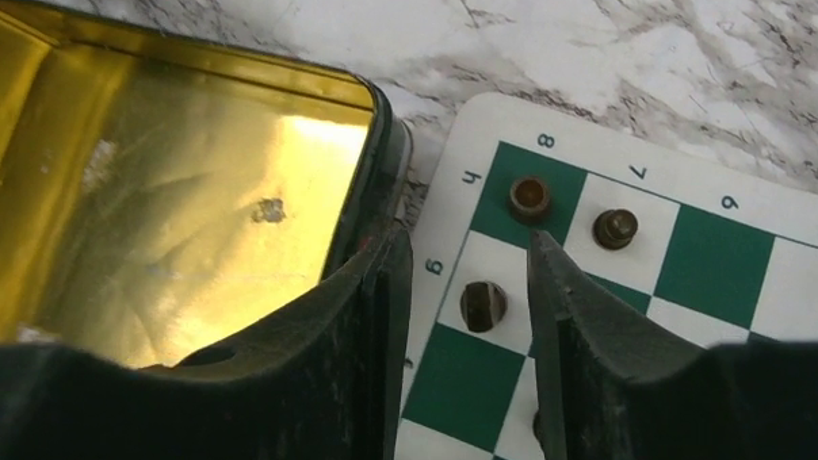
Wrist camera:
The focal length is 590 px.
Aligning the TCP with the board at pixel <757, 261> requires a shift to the right.
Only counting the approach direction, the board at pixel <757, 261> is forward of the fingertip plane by 3 cm.
